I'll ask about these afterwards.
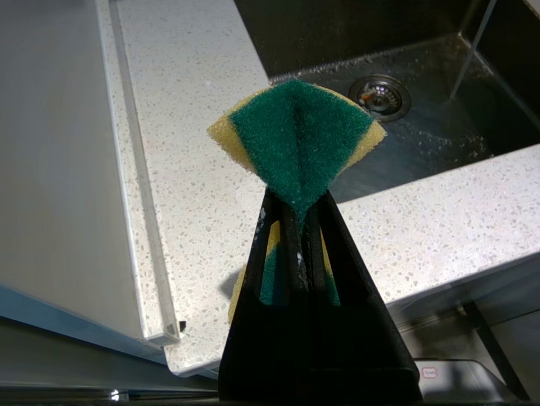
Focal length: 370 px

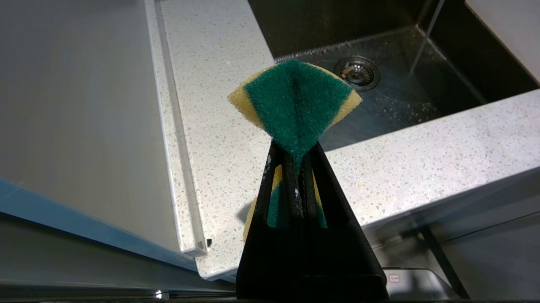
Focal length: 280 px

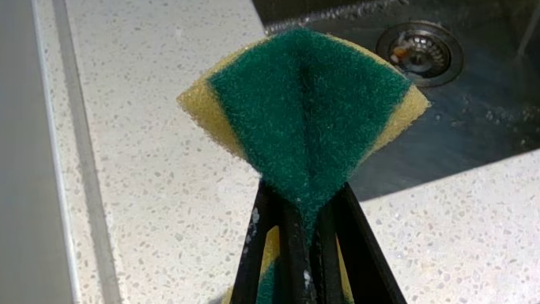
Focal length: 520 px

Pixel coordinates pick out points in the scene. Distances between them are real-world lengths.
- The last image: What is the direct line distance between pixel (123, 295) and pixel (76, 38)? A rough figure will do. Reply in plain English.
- The actual distance between pixel (123, 295) and pixel (76, 38) is close to 9 inches.
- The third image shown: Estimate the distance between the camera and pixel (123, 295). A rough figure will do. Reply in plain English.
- From the look of it, pixel (123, 295) is 12 inches from the camera.
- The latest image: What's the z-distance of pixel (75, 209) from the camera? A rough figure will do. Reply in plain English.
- From the lens, pixel (75, 209) is about 12 inches away.
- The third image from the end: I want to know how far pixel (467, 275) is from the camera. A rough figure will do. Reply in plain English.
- From the look of it, pixel (467, 275) is 12 inches from the camera.
